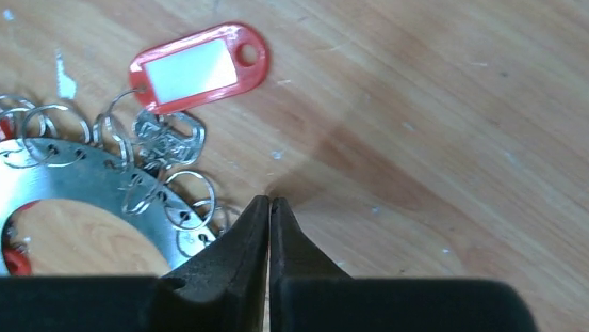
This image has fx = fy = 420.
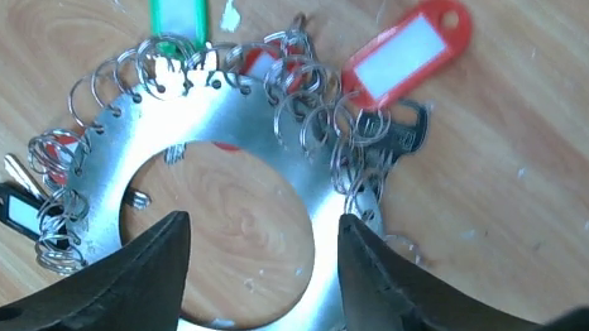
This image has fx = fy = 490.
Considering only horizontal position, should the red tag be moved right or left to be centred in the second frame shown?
left
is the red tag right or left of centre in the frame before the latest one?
left
